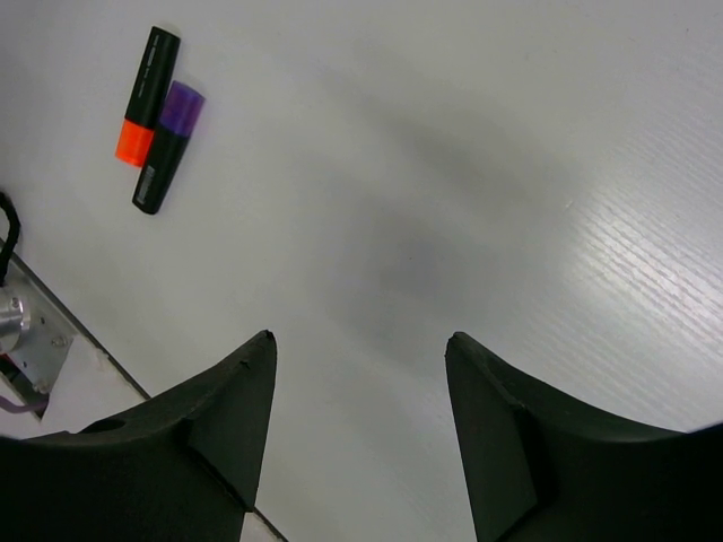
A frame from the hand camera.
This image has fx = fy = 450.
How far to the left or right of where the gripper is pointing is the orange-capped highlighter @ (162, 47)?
Left: 15.0 cm
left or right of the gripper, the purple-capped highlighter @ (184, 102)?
Left
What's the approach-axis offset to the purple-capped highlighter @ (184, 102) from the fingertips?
23.1 cm
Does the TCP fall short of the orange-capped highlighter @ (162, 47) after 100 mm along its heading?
Yes
